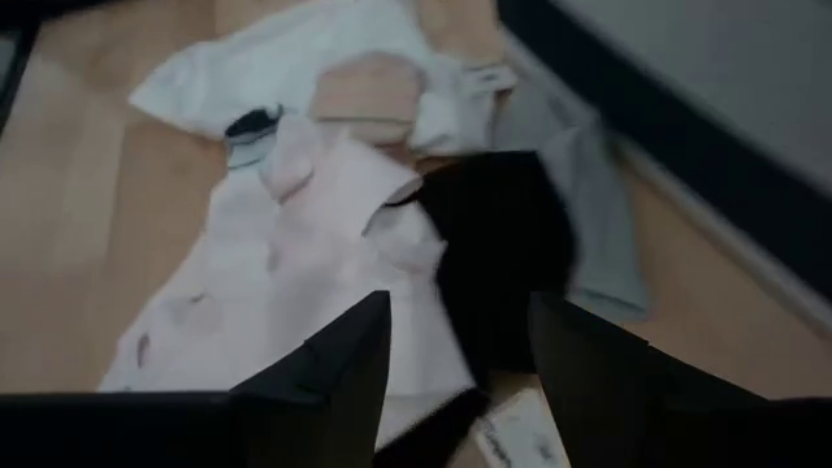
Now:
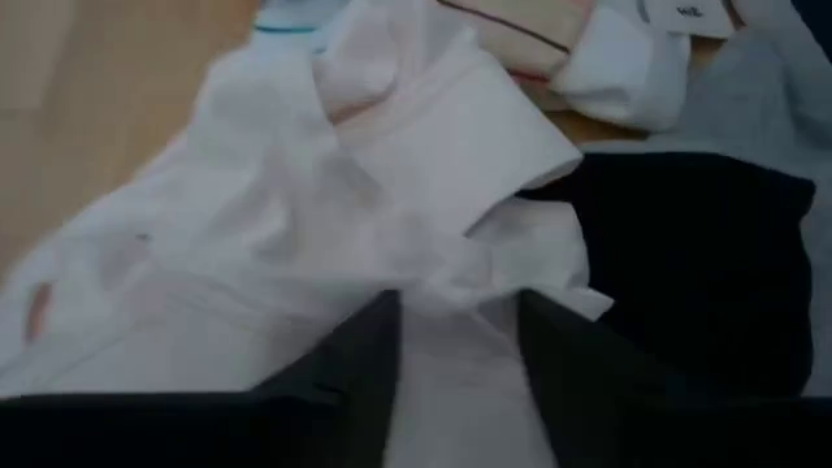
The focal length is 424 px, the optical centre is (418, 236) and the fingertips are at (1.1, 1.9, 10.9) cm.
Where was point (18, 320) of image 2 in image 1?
[133, 358]
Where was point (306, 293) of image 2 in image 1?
[284, 284]
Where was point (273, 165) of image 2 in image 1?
[258, 232]
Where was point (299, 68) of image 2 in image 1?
[256, 181]
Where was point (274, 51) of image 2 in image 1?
[241, 174]
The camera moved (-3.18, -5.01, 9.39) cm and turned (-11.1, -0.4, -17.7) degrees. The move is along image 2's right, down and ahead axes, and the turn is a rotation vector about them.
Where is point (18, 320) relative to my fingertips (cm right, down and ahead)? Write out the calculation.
Match in image 1: (133, 358)
Lens distortion: small
Corrected for the turn = (133, 358) rotated by (11.1, 0.4, 17.7) degrees = (131, 185)
Disparity in y = 185 - 320 = -135 px
Pixels from centre = 185 - 236 = -51 px
Depth = (focal length · move down - pixels from centre · move ahead) / disparity = (424 · (-5.01) - (-51) · 9.39) / (-135) = (-2124.24 - (-478.89)) / (-135) = -1645.35 / (-135) = 12.2 cm
Right of the camera ≈ -11.7 cm
Down from the camera ≈ 2.4 cm
From the fingertips = (right, down, depth) - fingertips = (-11.7, 2.4, 12.2) - (1.1, 1.9, 10.9) = (-12.8, 0.5, 1.3) cm
Would closing now pinch that exact spot? no
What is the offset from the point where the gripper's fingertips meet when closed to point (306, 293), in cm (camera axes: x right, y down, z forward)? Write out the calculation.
Match in image 1: (284, 284)
Lens distortion: small
Corrected for the turn = (284, 284) rotated by (11.1, 0.4, 17.7) degrees = (291, 160)
Disparity in y = 160 - 293 = -133 px
Pixels from centre = 160 - 236 = -76 px
Depth = (focal length · move down - pixels from centre · move ahead) / disparity = (424 · (-5.01) - (-76) · 9.39) / (-133) = (-2124.24 - (-713.64)) / (-133) = -1410.6 / (-133) = 10.6 cm
Right of the camera = (x - centre x) · depth / focal length = (306 - 418) · 10.6 / 424 = -2.8 cm
Down from the camera = (y - centre y) · depth / focal length = (293 - 236) · 10.6 / 424 = 1.4 cm
From the fingertips = (right, down, depth) - fingertips = (-2.8, 1.4, 10.6) - (1.1, 1.9, 10.9) = (-3.9, -0.5, -0.3) cm
Would closing now pinch that exact spot? maybe
